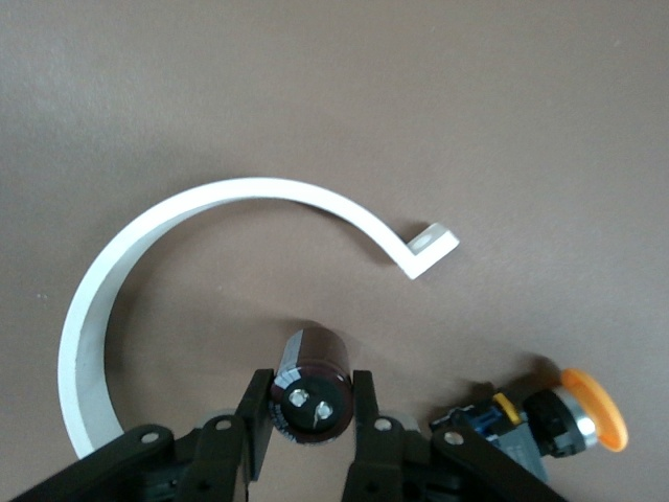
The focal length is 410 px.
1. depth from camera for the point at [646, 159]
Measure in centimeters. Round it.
roughly 20 cm
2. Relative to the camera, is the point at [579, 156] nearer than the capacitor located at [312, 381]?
no
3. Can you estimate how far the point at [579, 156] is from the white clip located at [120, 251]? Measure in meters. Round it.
roughly 0.21 m
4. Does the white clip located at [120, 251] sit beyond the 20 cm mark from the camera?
no
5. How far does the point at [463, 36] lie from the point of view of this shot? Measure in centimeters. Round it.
roughly 18 cm
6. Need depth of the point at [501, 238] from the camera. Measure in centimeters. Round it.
roughly 19 cm
